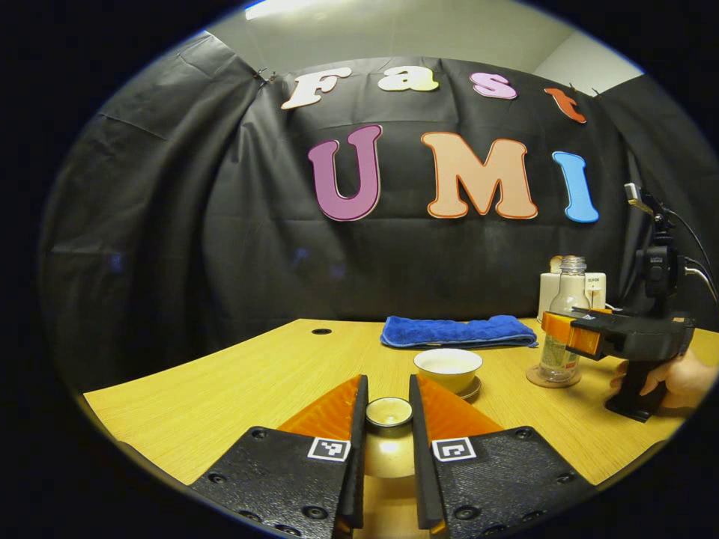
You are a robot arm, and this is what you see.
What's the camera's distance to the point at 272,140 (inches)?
27.6 in from the camera.
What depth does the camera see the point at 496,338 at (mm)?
The camera is 371 mm from the point at 496,338.
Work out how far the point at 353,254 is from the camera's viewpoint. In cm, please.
Approximately 66.6 cm.
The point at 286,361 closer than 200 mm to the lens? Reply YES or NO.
NO
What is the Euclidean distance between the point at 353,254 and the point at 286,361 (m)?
0.384 m or so.
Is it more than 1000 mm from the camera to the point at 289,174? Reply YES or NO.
NO
